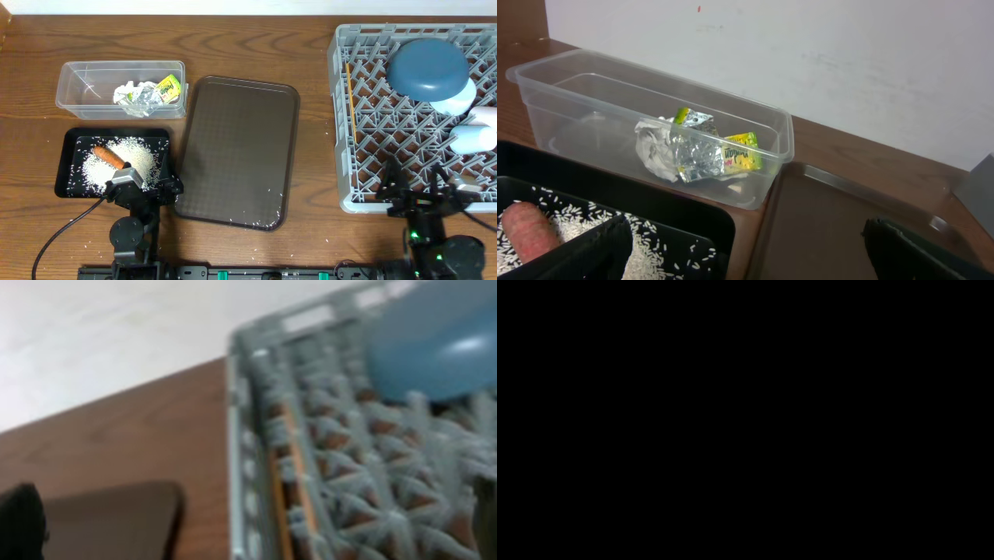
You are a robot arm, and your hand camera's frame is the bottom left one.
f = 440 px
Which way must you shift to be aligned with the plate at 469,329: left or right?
Right.
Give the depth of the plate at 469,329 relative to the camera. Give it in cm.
35.7 centimeters.
